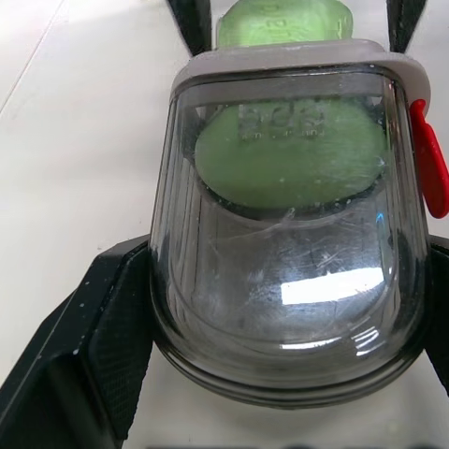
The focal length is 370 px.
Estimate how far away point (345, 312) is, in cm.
7.3
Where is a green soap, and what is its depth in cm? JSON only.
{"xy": [299, 153], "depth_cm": 8.4}
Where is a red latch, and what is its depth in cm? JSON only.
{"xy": [434, 177], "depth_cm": 9.3}
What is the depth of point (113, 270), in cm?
7.2
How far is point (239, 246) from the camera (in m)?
0.082
